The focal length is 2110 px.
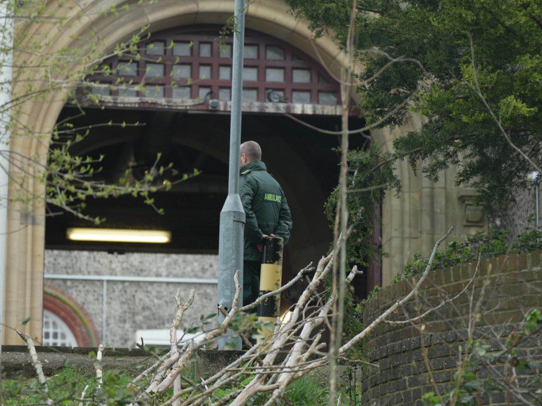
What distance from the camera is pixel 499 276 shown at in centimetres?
1295

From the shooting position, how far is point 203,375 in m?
15.3

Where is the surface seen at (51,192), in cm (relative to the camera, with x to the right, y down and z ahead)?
(-143, -7, 1378)

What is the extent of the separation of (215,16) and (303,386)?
38.5 ft

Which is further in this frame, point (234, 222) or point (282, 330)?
point (234, 222)

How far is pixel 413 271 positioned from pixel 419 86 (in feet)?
7.70

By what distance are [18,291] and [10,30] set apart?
4.78m

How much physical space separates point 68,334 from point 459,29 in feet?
206

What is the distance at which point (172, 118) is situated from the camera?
31180 mm

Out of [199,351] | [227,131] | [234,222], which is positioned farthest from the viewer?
[227,131]

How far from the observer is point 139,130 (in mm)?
33833

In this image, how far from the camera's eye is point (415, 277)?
14.7 m

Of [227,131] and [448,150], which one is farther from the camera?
[227,131]

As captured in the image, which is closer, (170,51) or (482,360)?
(482,360)

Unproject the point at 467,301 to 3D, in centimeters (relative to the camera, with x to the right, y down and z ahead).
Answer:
(124, 62, 1333)

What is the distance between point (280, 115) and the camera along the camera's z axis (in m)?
28.8

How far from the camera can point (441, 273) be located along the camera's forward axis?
1401cm

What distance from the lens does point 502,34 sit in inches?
565

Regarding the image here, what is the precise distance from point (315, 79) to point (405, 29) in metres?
10.4

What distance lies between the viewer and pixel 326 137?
112 feet

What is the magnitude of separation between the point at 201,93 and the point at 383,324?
11754mm

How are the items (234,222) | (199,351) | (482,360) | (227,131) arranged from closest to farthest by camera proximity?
(482,360), (199,351), (234,222), (227,131)

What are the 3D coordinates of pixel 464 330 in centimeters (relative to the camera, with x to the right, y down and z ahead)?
(118, 78, 1289)
